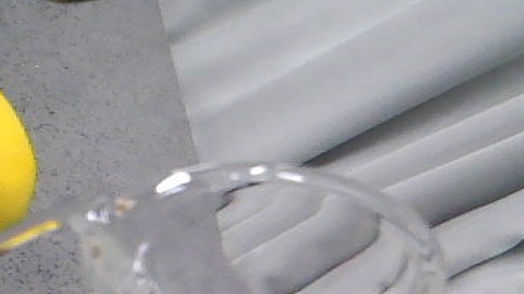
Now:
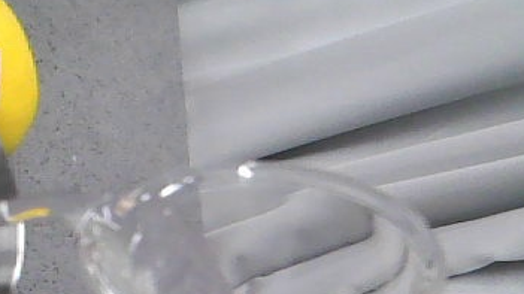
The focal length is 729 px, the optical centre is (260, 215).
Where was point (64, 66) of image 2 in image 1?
[66, 126]
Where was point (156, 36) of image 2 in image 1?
[152, 79]
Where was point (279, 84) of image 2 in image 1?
[281, 102]
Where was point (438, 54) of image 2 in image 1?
[430, 43]
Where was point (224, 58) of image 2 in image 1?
[223, 88]
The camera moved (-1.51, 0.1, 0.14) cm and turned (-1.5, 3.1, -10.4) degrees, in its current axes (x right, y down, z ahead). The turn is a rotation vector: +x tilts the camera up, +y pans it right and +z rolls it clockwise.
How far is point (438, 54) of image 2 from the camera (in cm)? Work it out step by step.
In image 1: (430, 43)
Lens distortion: small
With the camera's turn undone = (430, 43) rotated by (1.5, -3.1, 10.4) degrees = (420, 55)
Parallax in x = 420 - 438 = -18 px
Pixels from centre = 420 - 260 = 160 px
Depth = (focal length * move right - pixels from centre * move ahead) / parallax = (729 * (-1.51) - 160 * 0.14) / (-18) = (-1100.79 - 22.4) / (-18) = -1123.19 / (-18) = 62.4 cm
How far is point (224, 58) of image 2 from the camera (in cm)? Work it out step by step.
In image 1: (223, 88)
Lens distortion: small
With the camera's turn undone = (223, 88) rotated by (1.5, -3.1, 10.4) degrees = (209, 60)
Parallax in x = 209 - 224 = -15 px
Pixels from centre = 209 - 260 = -51 px
Depth = (focal length * move right - pixels from centre * move ahead) / parallax = (729 * (-1.51) - (-51) * 0.14) / (-15) = (-1100.79 - (-7.14)) / (-15) = -1093.65 / (-15) = 72.9 cm
